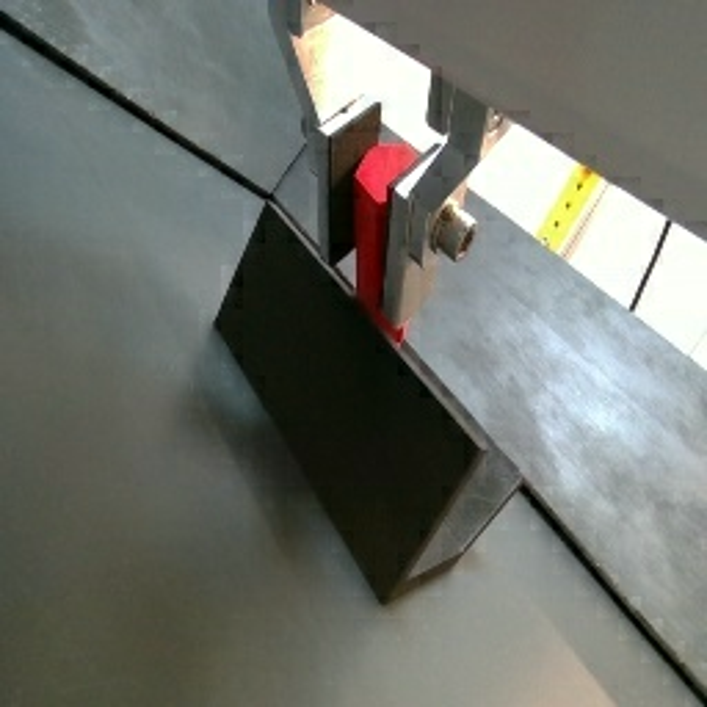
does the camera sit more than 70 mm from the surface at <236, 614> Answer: Yes.
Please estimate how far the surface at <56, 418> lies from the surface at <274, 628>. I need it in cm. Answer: About 6.5 cm.
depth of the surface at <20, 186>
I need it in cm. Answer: About 17.2 cm.
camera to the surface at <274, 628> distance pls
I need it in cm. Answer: About 10.2 cm.
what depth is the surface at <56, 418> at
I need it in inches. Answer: About 4.1 in.
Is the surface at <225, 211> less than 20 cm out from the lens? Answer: No.
